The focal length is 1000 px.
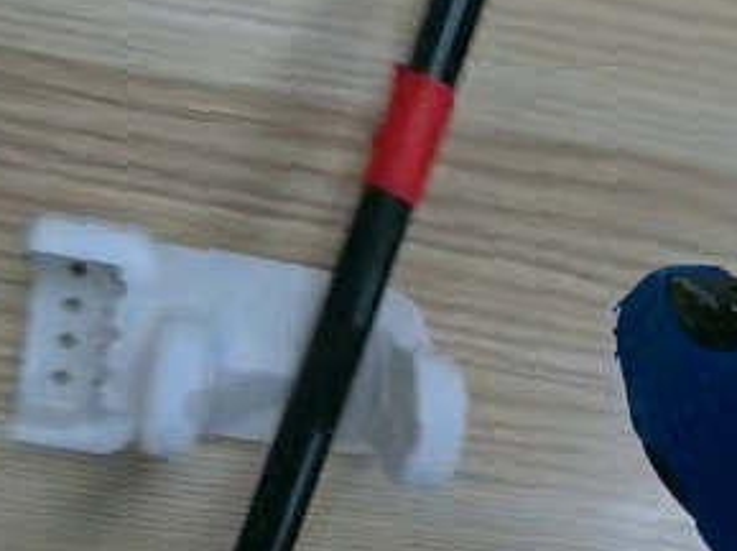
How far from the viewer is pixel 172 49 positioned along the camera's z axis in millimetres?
219

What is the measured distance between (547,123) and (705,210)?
0.147 ft

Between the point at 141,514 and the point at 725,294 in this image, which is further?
the point at 141,514

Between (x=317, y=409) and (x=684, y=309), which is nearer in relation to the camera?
(x=684, y=309)

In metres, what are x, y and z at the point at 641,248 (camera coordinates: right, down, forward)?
(0.065, -0.006, 0.243)

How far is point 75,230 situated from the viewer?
0.21 metres

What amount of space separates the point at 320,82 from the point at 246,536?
0.10 metres

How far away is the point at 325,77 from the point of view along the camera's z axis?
225mm

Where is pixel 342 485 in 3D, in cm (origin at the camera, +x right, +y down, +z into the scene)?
(-0.6, 5.0, 24.0)

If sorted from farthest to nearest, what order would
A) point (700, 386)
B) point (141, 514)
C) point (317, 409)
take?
point (141, 514), point (317, 409), point (700, 386)

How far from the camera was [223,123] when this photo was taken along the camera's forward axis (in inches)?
8.80

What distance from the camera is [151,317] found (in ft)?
0.66

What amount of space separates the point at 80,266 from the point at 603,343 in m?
0.12

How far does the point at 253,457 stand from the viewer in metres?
0.24

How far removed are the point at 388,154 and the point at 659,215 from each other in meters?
0.08

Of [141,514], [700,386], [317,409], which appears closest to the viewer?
[700,386]

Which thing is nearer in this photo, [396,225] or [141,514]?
[396,225]

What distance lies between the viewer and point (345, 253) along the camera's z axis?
0.668 feet

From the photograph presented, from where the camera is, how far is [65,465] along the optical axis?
0.23 meters

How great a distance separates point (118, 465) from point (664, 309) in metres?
0.16

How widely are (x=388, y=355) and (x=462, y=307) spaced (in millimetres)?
40

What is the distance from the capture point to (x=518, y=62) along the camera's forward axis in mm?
232

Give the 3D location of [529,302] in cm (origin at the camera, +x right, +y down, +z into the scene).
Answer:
(3.8, 0.6, 24.1)
